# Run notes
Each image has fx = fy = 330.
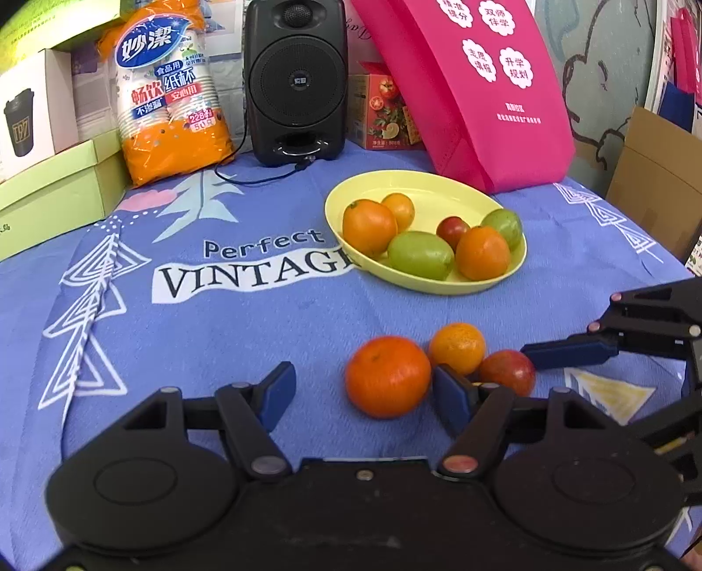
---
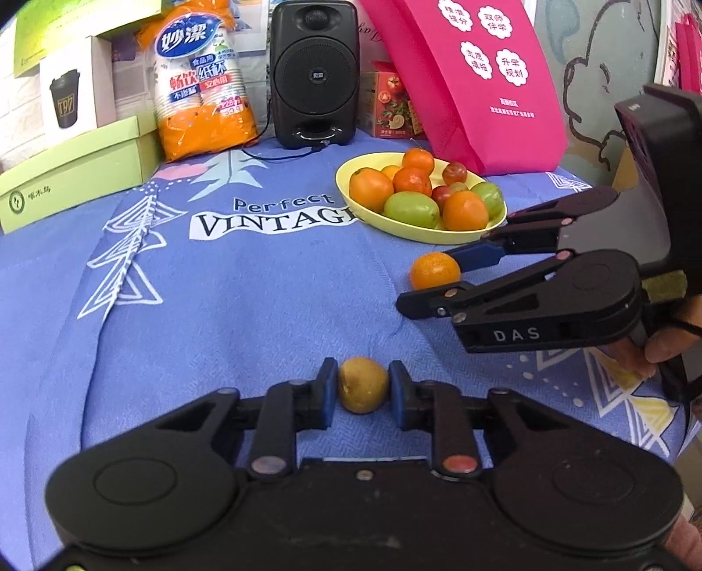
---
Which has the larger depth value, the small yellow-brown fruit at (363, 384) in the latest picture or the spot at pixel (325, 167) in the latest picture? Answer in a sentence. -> The spot at pixel (325, 167) in the latest picture sits farther back.
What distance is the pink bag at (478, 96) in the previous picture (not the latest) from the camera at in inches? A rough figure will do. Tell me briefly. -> Somewhere near 13 inches.
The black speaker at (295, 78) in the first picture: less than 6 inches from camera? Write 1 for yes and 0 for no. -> 0
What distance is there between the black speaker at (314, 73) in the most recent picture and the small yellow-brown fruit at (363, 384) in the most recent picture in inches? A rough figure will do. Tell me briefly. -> roughly 16 inches
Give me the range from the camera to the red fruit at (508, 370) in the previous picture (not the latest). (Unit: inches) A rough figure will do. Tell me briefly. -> Maybe 6 inches.
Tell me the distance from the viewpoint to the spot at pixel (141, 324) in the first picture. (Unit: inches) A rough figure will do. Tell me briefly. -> 7 inches or so.
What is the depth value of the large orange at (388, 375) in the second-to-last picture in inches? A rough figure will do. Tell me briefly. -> Maybe 6 inches.
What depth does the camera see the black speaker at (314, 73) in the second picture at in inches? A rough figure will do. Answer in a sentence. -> It's about 15 inches away.
